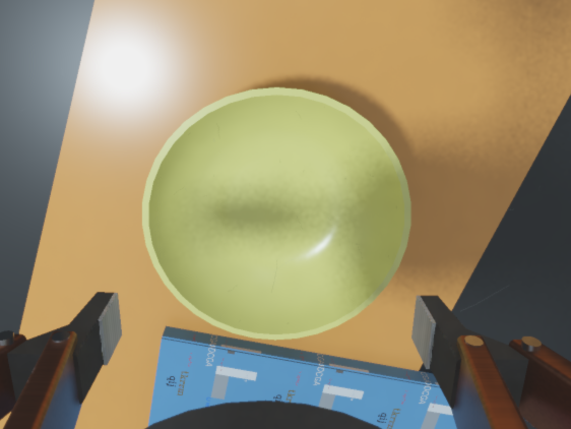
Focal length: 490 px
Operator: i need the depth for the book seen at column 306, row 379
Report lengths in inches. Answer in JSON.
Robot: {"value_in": 11.1}
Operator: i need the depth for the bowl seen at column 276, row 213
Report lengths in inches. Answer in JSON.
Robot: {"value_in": 10.0}
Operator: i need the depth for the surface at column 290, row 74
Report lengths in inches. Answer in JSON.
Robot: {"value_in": 9.2}
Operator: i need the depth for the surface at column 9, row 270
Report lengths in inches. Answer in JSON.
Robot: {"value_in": 10.5}
